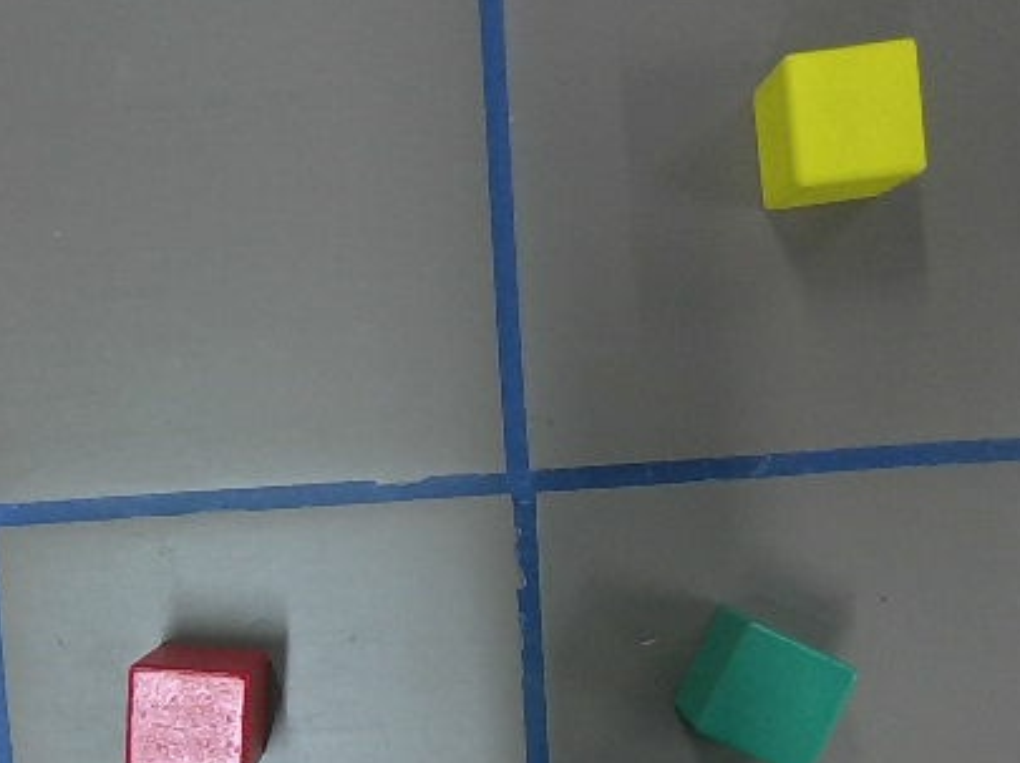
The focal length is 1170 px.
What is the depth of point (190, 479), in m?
0.52
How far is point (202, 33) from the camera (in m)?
0.50
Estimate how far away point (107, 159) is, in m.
0.50
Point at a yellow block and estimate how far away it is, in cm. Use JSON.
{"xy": [837, 109], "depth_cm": 44.5}
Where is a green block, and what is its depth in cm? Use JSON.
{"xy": [759, 693], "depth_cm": 46.9}
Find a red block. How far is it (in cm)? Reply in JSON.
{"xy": [200, 698], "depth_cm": 47.5}
